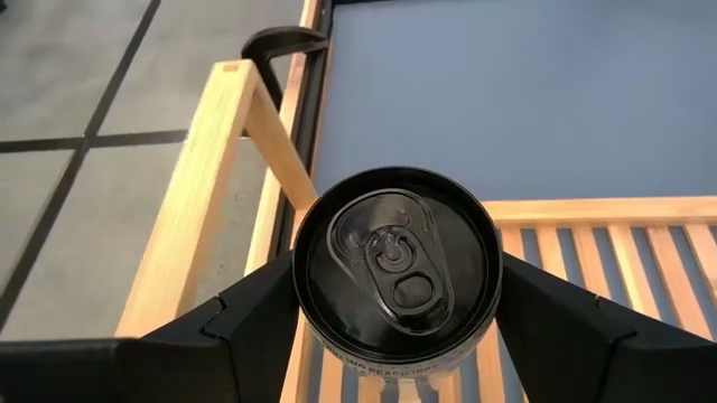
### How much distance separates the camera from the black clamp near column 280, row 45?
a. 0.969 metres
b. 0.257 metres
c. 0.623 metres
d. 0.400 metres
d

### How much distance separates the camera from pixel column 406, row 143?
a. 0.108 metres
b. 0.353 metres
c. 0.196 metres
b

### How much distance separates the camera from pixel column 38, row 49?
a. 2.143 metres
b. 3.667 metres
a

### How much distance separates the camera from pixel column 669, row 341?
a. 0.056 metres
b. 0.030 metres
a

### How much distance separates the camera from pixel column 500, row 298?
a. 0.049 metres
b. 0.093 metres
b

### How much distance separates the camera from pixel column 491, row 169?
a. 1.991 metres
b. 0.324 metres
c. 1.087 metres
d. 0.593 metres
b

